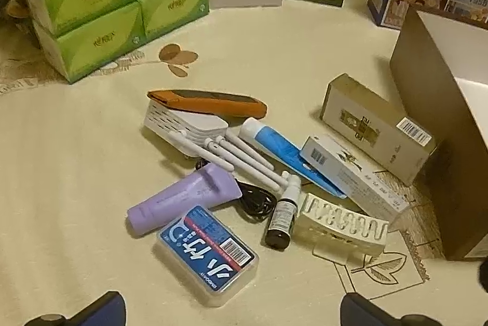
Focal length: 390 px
To get the blue label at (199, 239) over to the white carton at (343, 167), would it have to go right or left in the image?
A) right
B) left
A
From this view, does the blue label appear wider than 30 mm?
A) Yes
B) No
A
Which vertical direction in the frame gets the blue label over to the white carton at (343, 167)?
A) down
B) up
B
